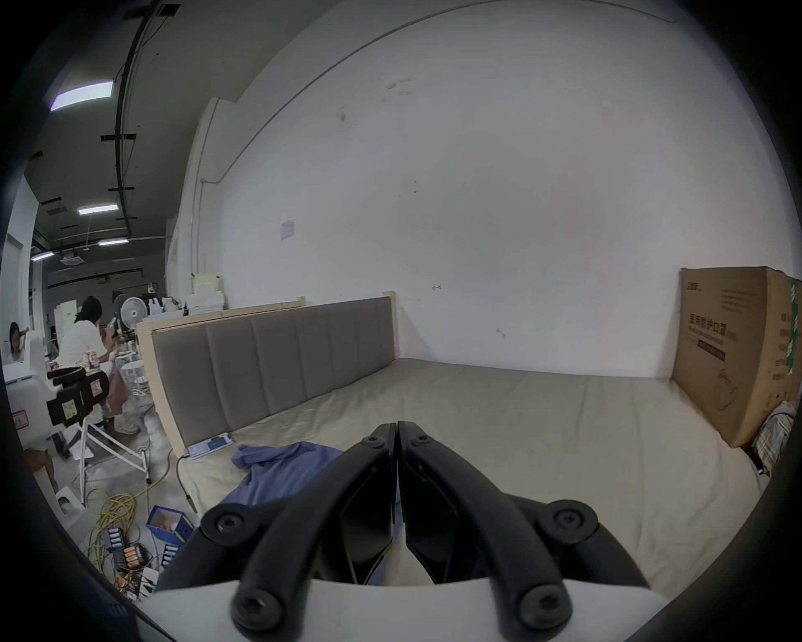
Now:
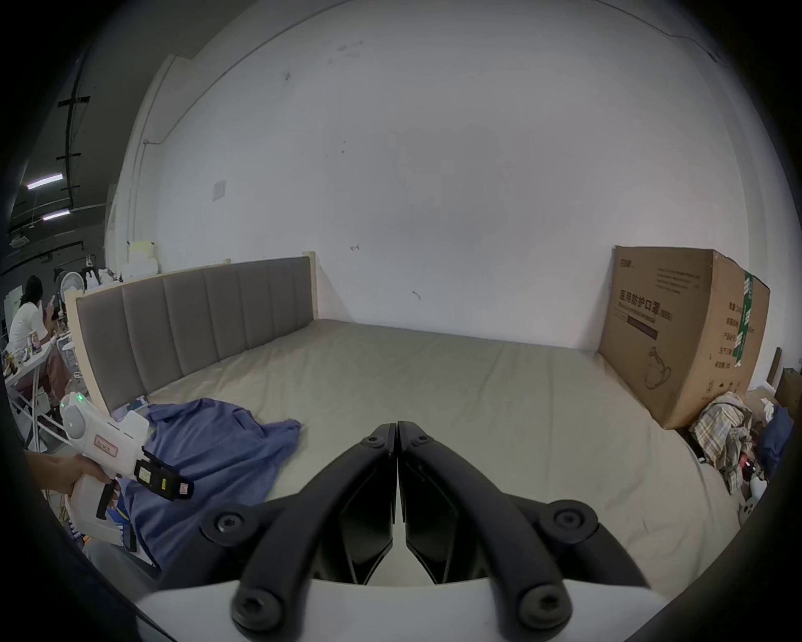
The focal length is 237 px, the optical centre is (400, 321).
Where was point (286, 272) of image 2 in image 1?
[371, 313]
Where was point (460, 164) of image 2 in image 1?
[534, 200]
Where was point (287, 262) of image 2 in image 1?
[371, 303]
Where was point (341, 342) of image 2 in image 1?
[431, 382]
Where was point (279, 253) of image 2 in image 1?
[357, 293]
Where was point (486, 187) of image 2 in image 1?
[561, 223]
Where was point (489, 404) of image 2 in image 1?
[586, 439]
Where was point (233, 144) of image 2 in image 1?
[297, 185]
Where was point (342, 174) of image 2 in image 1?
[418, 215]
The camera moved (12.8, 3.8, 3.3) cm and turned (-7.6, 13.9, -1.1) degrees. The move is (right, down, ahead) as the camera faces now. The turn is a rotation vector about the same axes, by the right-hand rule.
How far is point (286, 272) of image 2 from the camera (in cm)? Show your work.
Same point in image 1: (371, 313)
Lens distortion: too large to triangulate
Depth ≈ 102.0 cm
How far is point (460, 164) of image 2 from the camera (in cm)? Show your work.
Same point in image 1: (534, 200)
Lens distortion: too large to triangulate
Depth ≈ 86.2 cm
